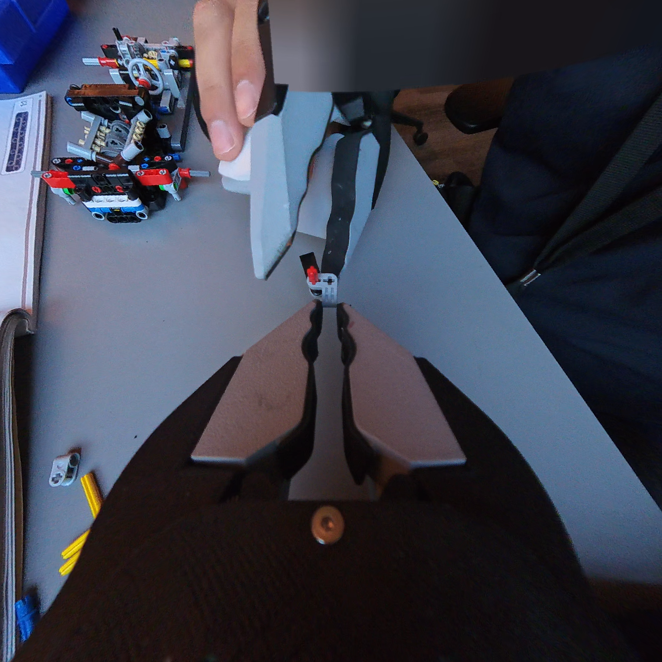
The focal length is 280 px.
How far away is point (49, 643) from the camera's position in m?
0.041

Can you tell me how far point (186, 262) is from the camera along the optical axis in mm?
209

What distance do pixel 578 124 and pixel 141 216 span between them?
326 mm

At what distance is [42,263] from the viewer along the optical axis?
0.203 meters

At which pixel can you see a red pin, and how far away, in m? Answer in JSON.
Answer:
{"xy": [312, 275], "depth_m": 0.136}

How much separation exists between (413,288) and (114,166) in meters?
0.244

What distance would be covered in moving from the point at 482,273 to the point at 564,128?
114 mm

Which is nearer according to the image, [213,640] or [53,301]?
[213,640]

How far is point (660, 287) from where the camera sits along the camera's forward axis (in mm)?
176

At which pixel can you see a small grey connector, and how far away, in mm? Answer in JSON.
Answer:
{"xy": [64, 469], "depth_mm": 145}

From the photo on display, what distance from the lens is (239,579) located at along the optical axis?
0.043 m

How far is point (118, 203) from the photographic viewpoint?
0.674 feet

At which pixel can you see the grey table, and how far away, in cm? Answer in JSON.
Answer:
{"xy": [161, 322], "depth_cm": 18.9}

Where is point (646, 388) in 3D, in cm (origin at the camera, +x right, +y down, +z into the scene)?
(25.4, 4.6, 22.4)

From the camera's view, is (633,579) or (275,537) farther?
(633,579)

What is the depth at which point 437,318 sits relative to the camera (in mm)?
199

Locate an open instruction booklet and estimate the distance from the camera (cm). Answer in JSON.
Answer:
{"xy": [21, 172], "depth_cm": 23.2}

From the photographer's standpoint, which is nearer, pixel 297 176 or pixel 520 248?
pixel 297 176

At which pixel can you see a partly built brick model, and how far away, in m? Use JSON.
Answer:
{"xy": [121, 136], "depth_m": 0.219}

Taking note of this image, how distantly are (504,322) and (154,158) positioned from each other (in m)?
0.291

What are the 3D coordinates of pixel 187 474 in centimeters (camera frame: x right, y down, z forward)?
(-3.2, 3.2, 6.1)

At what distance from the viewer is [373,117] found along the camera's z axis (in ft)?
0.538
